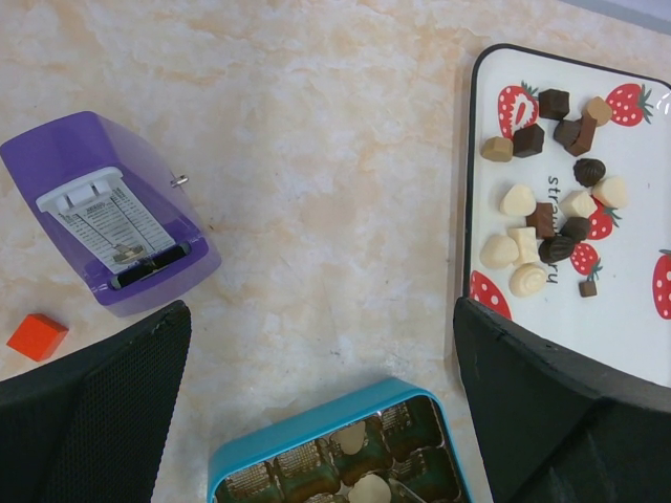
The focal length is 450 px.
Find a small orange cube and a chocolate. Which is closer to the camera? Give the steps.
Small orange cube: at (38, 335), depth ≈ 31.6 cm
Chocolate: at (587, 167), depth ≈ 45.1 cm
Depths: 31.6 < 45.1
Answer: small orange cube
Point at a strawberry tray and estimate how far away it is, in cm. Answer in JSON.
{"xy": [627, 327], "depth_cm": 45.4}
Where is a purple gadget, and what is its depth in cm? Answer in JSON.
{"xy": [106, 198], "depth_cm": 19.2}
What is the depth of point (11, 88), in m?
0.354
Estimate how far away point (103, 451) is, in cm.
9.0
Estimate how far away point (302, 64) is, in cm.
41.2
